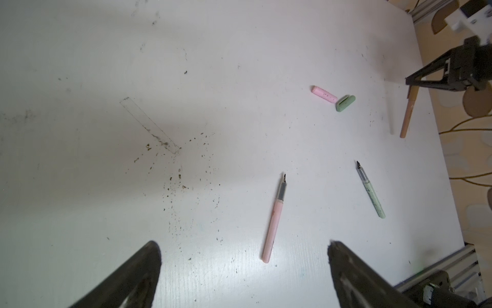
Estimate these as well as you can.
Question: To approach the pink pen at (273, 224) from its side facing toward the gripper, should you come in from the left or right, in the camera's view?
Answer: Left.

Question: Seen from the camera, would moving leftward make the gripper's sideways miss of the pink pen at (273, 224) worse?
Answer: Yes.

Question: Would the right arm have the shorter reach to the green pen at (371, 192), if arms stood at the photo's left and right edges?
Answer: Yes.

Question: When the gripper slides sideways to push the pink cap at (324, 94), which side of the gripper trails, right or left, from the camera's view?
Answer: Left.

Question: To move the pink cap at (324, 94) closer to the middle of the picture, which way would it have to go, right or left?
Answer: Left.

